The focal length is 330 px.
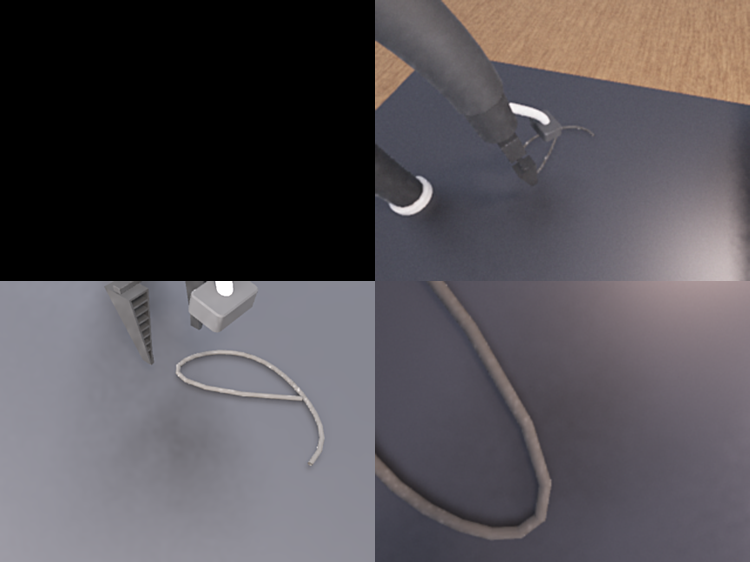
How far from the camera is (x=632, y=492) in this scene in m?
0.158

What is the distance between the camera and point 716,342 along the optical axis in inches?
5.76

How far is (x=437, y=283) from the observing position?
0.137 meters

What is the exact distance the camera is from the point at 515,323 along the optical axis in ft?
0.476

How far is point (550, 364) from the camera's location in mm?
148

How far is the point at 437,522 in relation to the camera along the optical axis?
0.161 m

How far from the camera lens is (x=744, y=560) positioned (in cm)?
16.4
